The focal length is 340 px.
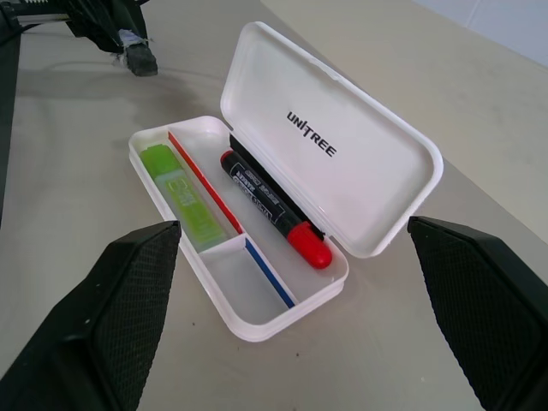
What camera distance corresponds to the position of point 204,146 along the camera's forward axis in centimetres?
29.9

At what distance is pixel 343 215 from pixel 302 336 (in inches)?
3.29

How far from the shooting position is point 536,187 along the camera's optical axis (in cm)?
31.3

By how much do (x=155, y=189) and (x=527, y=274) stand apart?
0.22 m

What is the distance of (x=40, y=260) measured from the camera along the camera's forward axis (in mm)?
206

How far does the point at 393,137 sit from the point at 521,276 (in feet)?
0.47

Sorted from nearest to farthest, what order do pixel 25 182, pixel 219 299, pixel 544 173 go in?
pixel 219 299
pixel 25 182
pixel 544 173

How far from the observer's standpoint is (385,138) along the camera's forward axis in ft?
0.65

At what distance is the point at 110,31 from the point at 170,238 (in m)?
0.18

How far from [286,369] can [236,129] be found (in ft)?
0.64

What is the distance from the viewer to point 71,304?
6.1 cm

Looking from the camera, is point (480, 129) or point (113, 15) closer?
point (113, 15)

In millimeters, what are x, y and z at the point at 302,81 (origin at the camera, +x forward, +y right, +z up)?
(242, 24, 90)

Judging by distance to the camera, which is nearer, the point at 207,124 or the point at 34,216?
the point at 34,216

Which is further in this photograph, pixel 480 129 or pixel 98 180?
pixel 480 129

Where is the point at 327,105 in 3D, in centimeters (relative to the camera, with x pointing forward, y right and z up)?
(22.9, 3.9, 6.8)

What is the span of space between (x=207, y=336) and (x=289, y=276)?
2.48 inches

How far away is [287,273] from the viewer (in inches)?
8.58

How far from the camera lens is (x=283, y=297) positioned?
205 millimetres

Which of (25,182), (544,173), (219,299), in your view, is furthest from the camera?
(544,173)

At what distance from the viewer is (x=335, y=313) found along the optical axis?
0.20 metres

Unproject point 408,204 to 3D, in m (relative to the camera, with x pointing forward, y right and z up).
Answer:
(0.193, 0.080, 0.001)

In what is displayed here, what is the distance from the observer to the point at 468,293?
0.07 metres
